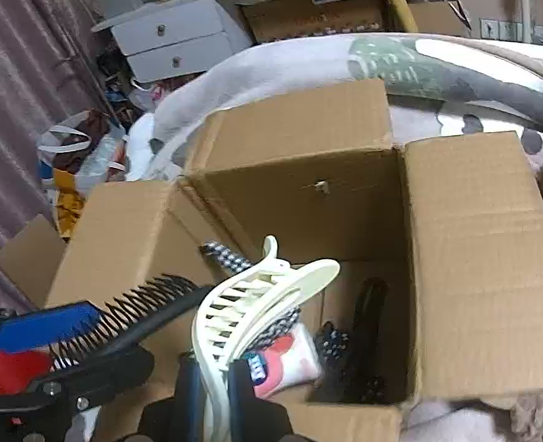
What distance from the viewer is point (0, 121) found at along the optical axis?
1103mm

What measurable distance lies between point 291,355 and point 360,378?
6.3 centimetres

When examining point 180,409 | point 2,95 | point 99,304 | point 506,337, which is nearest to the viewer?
point 180,409

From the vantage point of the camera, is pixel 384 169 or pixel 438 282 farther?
pixel 384 169

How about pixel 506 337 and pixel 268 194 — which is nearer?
pixel 506 337

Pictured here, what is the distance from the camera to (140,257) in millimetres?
274

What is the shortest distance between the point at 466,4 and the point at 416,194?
5.477ft

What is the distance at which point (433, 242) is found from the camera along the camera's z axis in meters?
0.203

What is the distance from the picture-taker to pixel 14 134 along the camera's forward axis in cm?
115.9

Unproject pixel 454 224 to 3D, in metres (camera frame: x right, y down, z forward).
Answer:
(0.107, 0.000, 0.204)

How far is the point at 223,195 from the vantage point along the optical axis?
319 millimetres

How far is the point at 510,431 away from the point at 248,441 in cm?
30.2

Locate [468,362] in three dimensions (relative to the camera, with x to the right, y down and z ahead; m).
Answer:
(0.100, 0.066, 0.162)

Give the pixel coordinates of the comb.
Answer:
(147, 303)

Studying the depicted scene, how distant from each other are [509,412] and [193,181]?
1.094 ft

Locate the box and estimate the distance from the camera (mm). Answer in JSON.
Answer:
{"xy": [482, 262], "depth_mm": 186}

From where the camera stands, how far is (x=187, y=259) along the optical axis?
317 mm

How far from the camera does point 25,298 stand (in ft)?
3.604

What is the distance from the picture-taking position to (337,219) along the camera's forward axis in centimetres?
33.3
